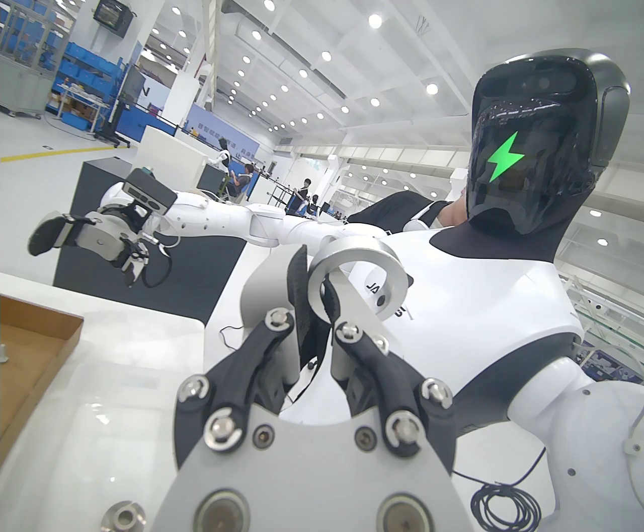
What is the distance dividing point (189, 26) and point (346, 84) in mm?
4157

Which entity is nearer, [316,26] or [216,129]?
[316,26]

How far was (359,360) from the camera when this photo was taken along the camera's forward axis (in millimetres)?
80

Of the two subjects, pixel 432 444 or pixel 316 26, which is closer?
pixel 432 444

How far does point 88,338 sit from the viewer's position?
502mm

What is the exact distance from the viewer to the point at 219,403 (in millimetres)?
65

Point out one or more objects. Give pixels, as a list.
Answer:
- large silver metal ring [357,267]

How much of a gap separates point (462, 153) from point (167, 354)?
6.85 meters

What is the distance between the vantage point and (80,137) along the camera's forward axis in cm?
445.7

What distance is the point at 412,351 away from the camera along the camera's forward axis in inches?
10.67

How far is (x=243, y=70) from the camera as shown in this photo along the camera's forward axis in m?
6.31

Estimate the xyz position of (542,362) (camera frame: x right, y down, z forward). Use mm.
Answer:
(238, 98, 235)

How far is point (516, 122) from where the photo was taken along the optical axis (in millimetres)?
276

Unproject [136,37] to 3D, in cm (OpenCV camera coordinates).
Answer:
(-347.8, -453.7, 422.6)

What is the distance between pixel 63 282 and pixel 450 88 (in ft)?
20.79

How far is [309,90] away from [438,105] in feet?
11.41

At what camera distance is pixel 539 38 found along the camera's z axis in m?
2.98
